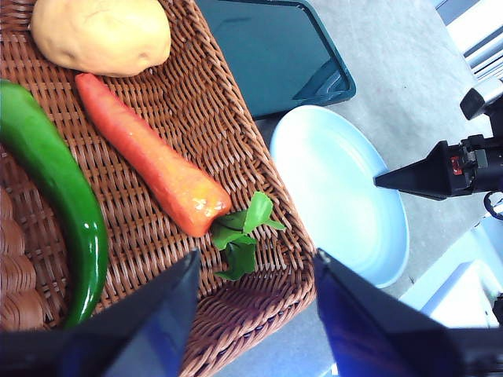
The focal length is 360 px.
Which direction, right or left, would the carrot need to go to end up on the other side of the long green pepper near [55, 189] as seen by the camera?
Answer:
Left
On which side of the carrot, left or right as the camera sees it, should a brace go so it doesn't tip when the gripper pulls it sideways?
Answer:
Right
From the wrist camera's view, if the gripper slides right, is it moving away from or toward the tan potato?
Answer:
Away from
